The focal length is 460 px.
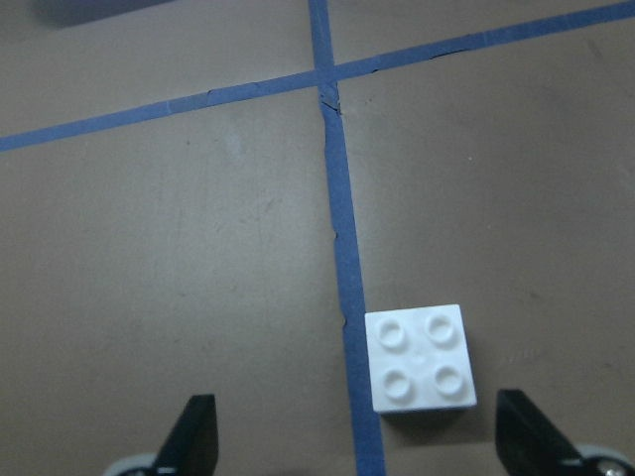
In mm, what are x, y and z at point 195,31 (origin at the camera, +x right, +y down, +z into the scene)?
(-70, -118, 263)

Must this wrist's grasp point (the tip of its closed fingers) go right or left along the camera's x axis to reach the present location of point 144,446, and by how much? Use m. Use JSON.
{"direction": "left", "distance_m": 0.079}

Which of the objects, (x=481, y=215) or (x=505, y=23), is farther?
(x=505, y=23)

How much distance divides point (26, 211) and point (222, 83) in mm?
121

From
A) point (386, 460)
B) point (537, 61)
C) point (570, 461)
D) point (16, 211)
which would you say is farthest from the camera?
point (16, 211)

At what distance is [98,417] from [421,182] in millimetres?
164

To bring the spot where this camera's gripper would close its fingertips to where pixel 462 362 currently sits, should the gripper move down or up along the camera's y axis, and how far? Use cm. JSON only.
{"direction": "up", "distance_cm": 1.8}

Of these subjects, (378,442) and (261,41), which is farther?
(261,41)

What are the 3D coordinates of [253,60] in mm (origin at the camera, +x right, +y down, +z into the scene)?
(-35, -94, 244)

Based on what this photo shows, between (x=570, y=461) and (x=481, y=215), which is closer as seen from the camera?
(x=570, y=461)

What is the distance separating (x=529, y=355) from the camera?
16.1 cm

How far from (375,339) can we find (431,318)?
0.02 m

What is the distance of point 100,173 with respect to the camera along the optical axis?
23.6 cm

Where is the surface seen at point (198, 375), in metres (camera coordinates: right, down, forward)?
(-0.048, 0.055, 0.184)

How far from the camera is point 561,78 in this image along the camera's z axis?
201 mm

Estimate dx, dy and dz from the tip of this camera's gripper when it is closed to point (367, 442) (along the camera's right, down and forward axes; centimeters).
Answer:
(0.5, 1.4, 0.1)

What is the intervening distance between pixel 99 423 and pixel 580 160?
22.0 cm

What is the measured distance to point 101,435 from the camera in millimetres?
182

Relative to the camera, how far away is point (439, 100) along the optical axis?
0.21m

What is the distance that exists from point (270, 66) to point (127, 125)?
0.269ft

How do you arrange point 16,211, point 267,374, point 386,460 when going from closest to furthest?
point 386,460
point 267,374
point 16,211

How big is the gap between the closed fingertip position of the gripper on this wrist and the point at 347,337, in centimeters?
2.6

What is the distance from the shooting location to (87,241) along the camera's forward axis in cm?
22.1

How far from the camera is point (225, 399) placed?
17.8 centimetres

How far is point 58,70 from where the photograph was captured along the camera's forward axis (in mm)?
275

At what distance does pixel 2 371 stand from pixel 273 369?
0.12m

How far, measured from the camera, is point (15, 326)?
0.692ft
